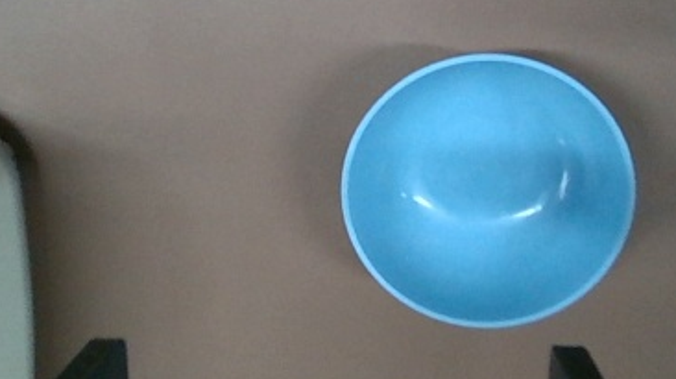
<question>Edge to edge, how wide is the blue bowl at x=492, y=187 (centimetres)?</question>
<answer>13.6 centimetres</answer>
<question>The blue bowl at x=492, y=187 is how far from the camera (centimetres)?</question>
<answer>37.9 centimetres</answer>
